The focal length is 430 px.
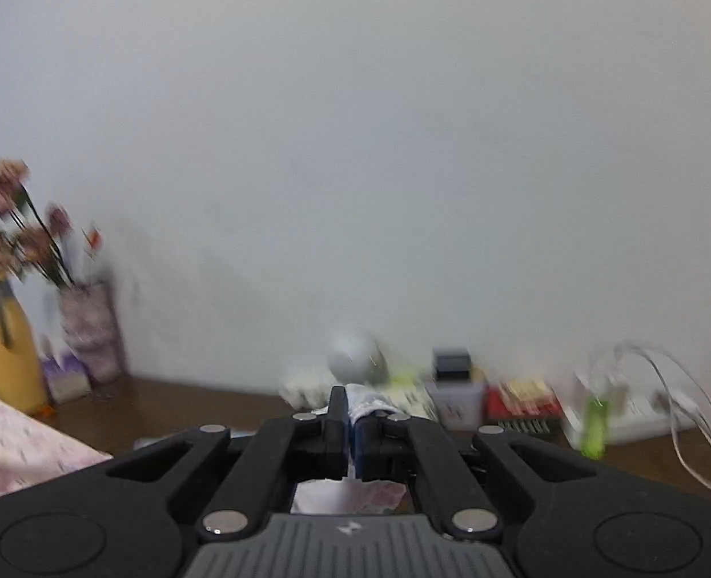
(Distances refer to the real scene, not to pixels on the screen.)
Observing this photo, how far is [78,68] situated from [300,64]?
2.263 feet

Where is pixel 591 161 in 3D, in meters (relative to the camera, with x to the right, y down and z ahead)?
(0.346, -0.188, 0.533)

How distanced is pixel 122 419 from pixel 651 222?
0.929m

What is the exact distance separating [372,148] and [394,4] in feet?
0.828

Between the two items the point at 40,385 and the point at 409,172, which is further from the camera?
the point at 40,385

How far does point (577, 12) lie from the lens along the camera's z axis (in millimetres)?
482

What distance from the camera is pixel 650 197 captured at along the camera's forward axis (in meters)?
0.510

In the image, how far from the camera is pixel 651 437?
42.4 cm

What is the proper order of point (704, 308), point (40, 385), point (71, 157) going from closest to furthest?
1. point (704, 308)
2. point (40, 385)
3. point (71, 157)

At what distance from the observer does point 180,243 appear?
82.8cm

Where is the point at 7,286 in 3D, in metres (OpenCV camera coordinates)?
(-0.728, -0.008, 0.669)

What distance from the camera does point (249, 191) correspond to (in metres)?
0.740

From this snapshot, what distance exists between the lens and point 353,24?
60.5cm

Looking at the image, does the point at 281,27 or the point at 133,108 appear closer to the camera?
the point at 281,27

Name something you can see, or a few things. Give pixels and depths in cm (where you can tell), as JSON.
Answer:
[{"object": "desk", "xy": [193, 399], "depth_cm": 72.5}, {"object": "white cable", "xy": [674, 429]}]

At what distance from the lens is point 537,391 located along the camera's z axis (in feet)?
1.789

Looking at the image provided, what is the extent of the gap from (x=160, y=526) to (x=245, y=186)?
0.745 m

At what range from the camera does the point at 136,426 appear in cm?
62.1
